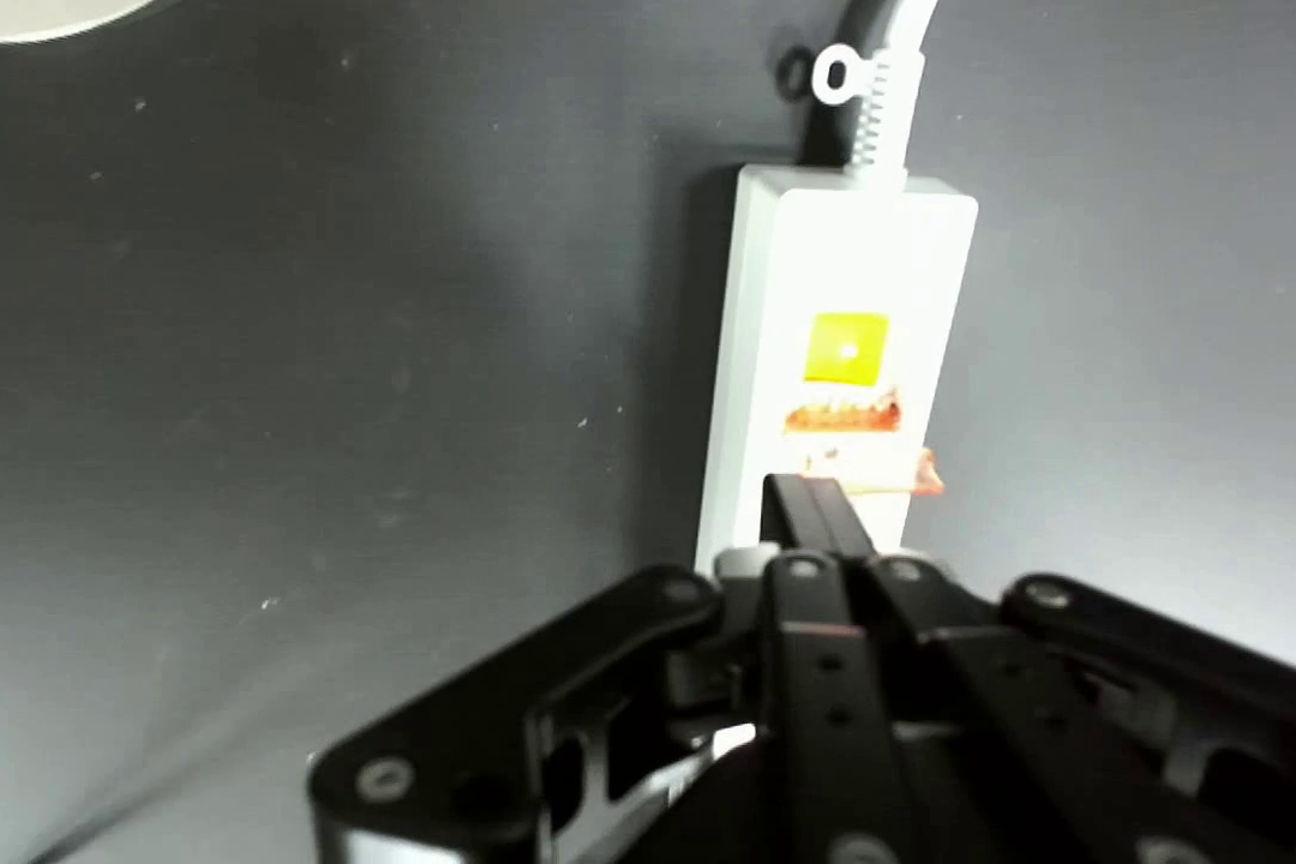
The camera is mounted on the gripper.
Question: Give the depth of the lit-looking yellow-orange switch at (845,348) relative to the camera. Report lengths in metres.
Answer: 0.22 metres.

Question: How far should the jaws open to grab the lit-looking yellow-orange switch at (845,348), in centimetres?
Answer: 2 centimetres.

